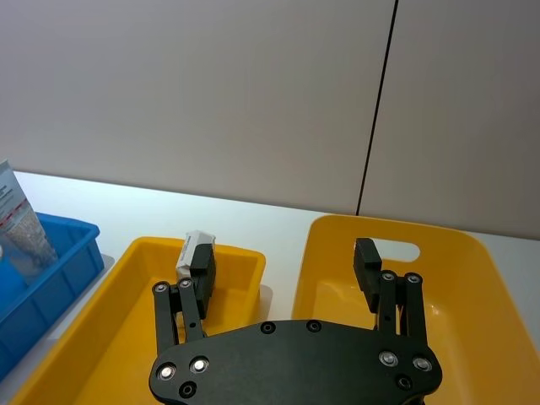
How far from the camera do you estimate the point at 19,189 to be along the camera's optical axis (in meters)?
0.375

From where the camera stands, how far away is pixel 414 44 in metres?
0.406

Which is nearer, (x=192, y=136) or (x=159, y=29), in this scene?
(x=159, y=29)

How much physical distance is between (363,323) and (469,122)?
0.306 meters

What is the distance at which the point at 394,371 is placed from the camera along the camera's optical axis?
9.9 cm

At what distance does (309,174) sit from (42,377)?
0.436 metres

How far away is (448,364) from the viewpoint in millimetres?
380

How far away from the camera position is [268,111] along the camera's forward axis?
0.510 meters

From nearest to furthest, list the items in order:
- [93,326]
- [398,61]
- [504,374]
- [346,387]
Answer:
[346,387] < [504,374] < [93,326] < [398,61]

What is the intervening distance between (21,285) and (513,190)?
2.403 ft

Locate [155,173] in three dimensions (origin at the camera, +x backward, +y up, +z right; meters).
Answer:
(-0.640, 0.055, -0.224)

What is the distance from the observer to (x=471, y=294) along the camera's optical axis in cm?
38.2

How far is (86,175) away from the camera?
2.221 ft

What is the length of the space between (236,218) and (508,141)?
1.399 feet

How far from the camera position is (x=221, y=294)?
0.451 metres

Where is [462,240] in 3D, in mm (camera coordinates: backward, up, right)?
(-391, -45, 228)

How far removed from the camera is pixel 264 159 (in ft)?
1.874

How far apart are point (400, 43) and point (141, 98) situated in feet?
1.313

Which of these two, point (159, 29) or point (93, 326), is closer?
point (93, 326)

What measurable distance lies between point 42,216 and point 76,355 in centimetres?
23.4

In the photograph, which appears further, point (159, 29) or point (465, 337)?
point (159, 29)

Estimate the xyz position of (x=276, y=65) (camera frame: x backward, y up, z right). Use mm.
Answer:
(-462, 191, 7)

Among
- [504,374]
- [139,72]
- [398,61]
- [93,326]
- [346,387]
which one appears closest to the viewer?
[346,387]
